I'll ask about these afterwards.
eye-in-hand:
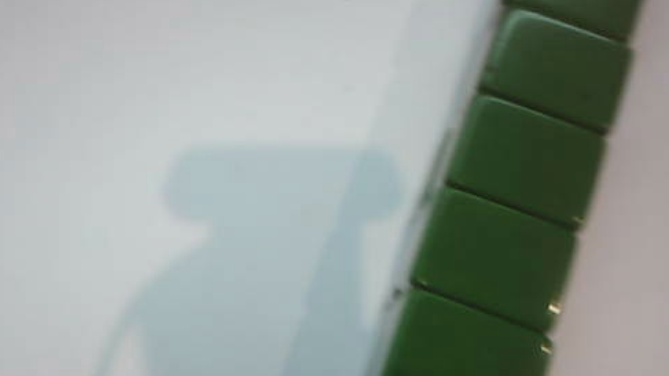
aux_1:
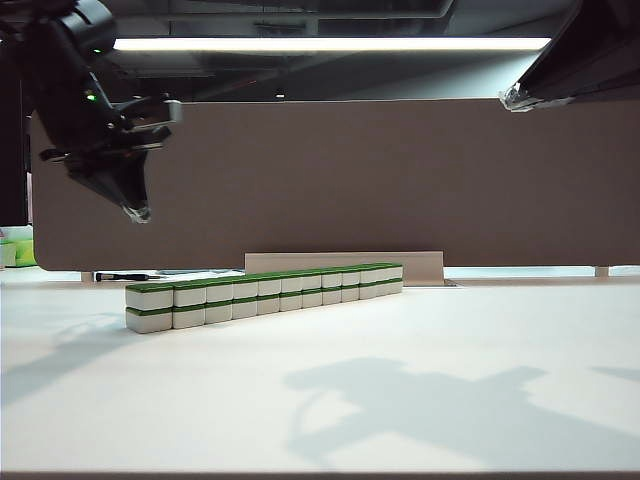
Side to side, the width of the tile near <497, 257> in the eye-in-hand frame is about 0.042 metres.
